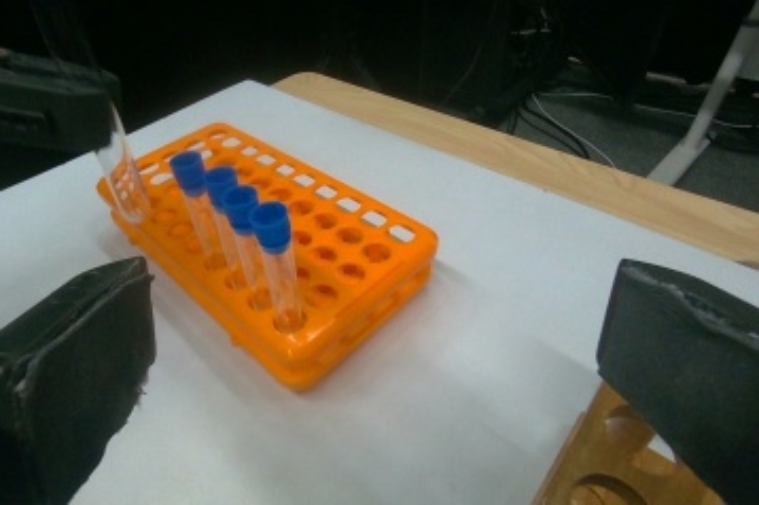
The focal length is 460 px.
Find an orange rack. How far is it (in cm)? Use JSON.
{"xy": [363, 249], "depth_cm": 27.4}
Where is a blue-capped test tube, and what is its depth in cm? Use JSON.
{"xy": [270, 223], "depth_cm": 19.5}
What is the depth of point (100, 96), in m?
0.163
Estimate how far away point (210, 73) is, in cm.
125.8
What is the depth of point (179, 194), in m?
0.342
